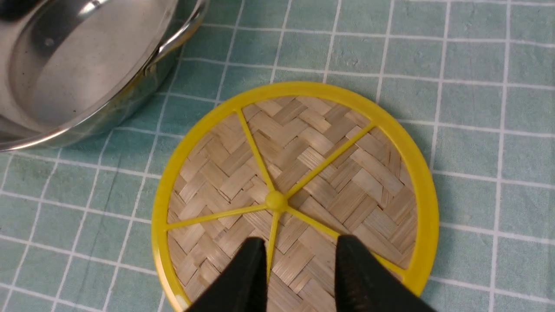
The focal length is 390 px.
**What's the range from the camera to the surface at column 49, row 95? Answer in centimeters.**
~36.6 cm

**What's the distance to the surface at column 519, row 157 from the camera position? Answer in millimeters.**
~280 mm

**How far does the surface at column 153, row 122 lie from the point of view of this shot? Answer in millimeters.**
~343 mm

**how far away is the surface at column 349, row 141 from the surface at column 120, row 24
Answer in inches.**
~9.9 in

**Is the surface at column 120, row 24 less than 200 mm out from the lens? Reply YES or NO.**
NO

